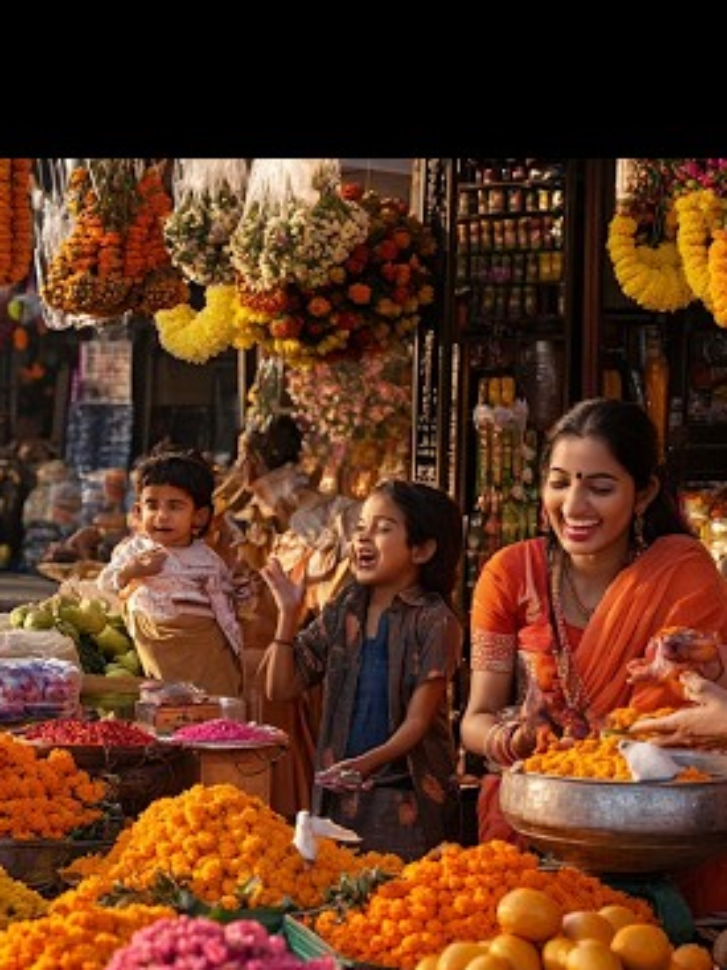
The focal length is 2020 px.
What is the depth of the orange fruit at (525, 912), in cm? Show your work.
Edges: (495, 915), (563, 915)
Physical size ~ 10.7 cm
Size in the image = 563 - 495 = 68 px
Distance = focal length * physical size / size in the image = 2020 * 10.7 / 68 = 317.9 cm
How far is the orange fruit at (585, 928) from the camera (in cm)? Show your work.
Edges: (562, 923), (615, 929)
Physical size ~ 8.4 cm
Size in the image = sqrt((615 - 562)**2 + (929 - 923)**2) = 53 px
Distance = focal length * physical size / size in the image = 2020 * 8.4 / 53 = 320.2 cm
